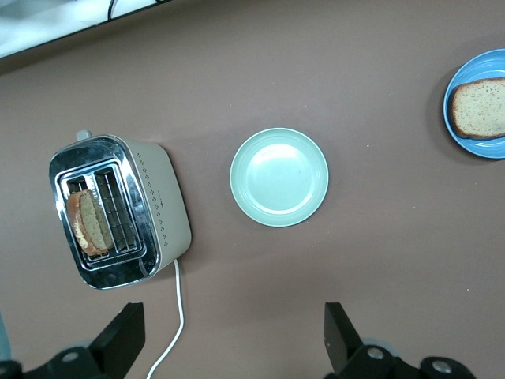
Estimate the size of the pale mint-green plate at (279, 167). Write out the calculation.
Physical size ≈ 19.8 cm
Edges: (244, 142), (313, 212)
Apparent size = √((313 - 244)² + (212 - 142)²) = 98 px
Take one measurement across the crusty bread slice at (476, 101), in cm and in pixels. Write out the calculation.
Physical size ≈ 10.7 cm
Edges: (476, 80), (476, 138)
Apparent size = 138 - 80 = 58 px
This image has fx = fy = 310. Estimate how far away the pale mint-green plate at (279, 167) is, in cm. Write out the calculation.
Depth = focal length · physical size / apparent size = 310 · 19.8 / 98 = 62.6 cm
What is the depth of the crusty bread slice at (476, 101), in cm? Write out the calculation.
Depth = focal length · physical size / apparent size = 310 · 10.7 / 58 = 57.2 cm
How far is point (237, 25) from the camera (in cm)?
62.5
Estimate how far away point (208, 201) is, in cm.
66.0
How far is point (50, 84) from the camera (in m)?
0.682
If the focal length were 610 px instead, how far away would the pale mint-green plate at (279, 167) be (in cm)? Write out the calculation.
Depth = focal length · physical size / apparent size = 610 · 19.8 / 98 = 123.2 cm
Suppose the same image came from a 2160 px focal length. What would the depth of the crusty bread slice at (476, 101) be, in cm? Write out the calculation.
Depth = focal length · physical size / apparent size = 2160 · 10.7 / 58 = 398.5 cm
